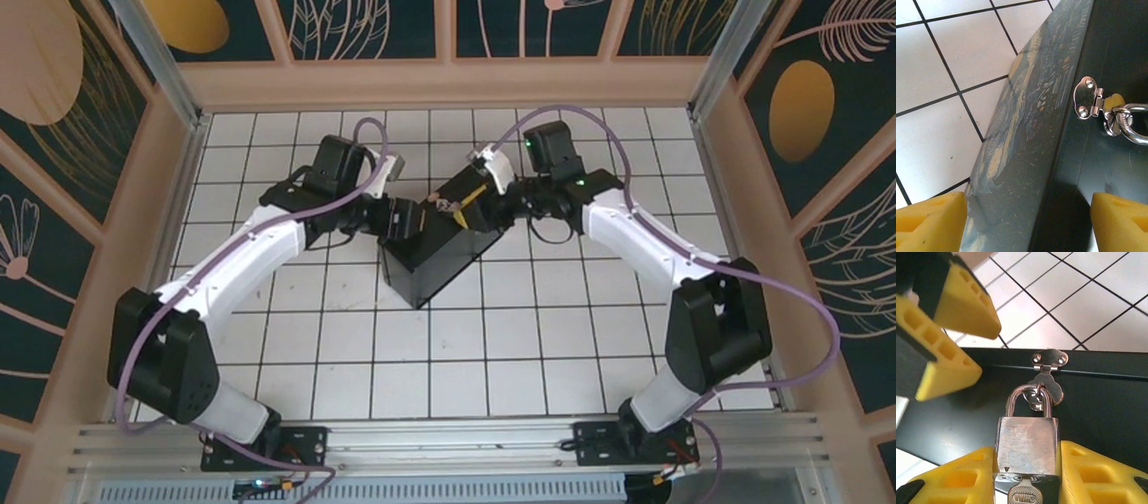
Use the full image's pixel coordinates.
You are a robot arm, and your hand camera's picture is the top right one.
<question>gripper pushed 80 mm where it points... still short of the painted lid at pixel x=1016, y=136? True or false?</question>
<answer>false</answer>
